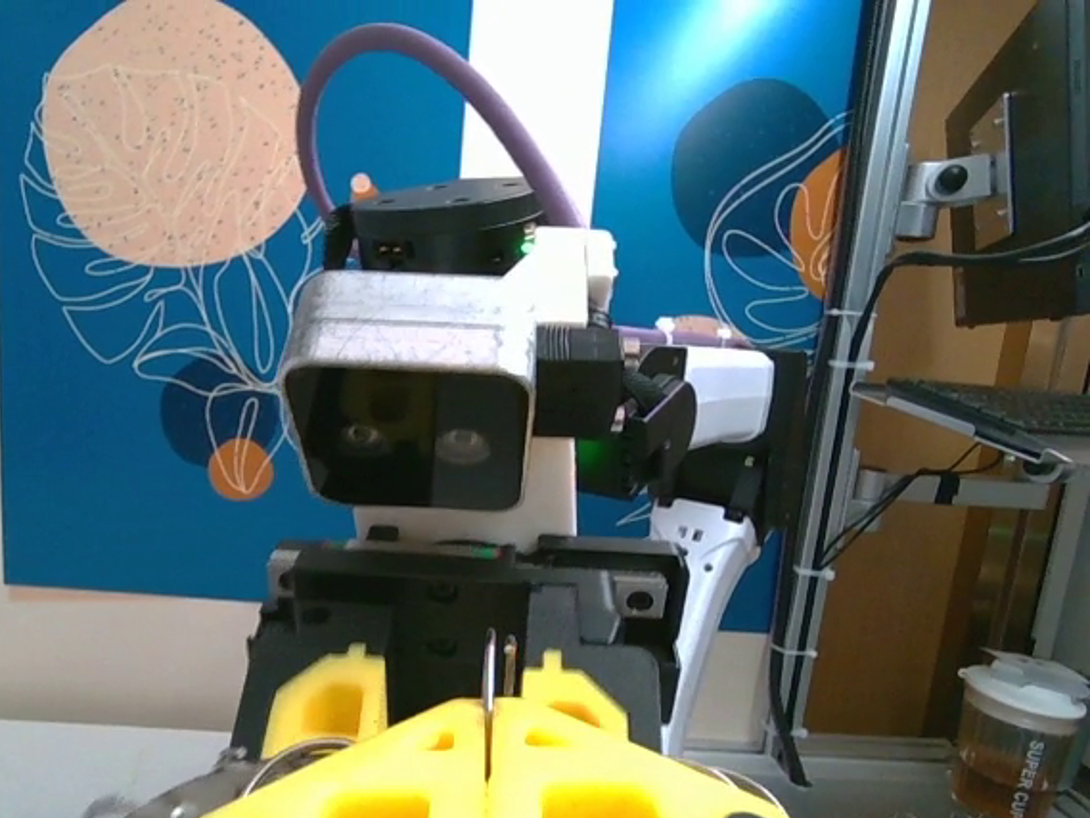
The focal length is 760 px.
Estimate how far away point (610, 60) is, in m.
0.670
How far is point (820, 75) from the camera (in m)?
0.679
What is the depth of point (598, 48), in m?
0.668
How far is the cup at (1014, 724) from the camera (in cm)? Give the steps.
Actual span ≈ 15.0 cm
Endpoints: (994, 816), (1030, 659)
Span in the image = √((1030 - 994)² + (816 - 659)²) = 161 px
Distance = focal length × actual span / span in the image = 760 × 15.0 / 161 = 70.8 cm
